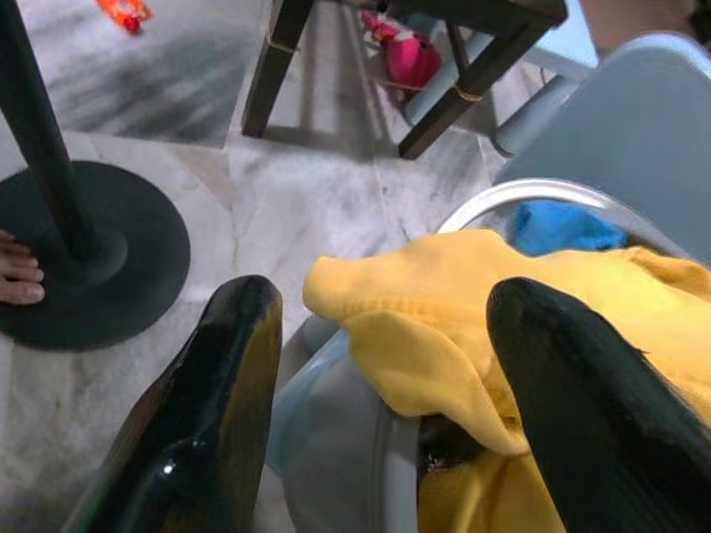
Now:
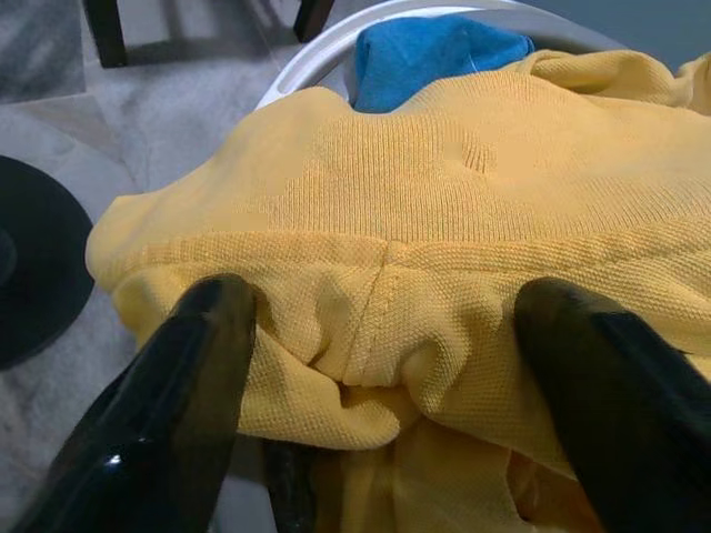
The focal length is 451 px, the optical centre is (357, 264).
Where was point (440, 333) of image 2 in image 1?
hidden
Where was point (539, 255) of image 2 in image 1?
hidden
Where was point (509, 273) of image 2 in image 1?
hidden
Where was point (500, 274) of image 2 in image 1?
hidden
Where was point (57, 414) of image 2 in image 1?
[101, 407]
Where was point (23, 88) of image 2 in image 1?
[179, 133]
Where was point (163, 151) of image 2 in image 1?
[265, 211]
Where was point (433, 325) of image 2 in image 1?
hidden
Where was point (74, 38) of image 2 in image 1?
[230, 107]
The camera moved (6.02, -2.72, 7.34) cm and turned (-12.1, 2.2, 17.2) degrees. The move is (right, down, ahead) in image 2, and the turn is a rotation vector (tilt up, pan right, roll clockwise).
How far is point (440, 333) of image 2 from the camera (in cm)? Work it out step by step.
In image 1: hidden, so can't triangulate
Depth by eye ≈ 9.8 cm
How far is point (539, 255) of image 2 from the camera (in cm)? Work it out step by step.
In image 1: hidden, so can't triangulate
Depth by eye ≈ 10.4 cm
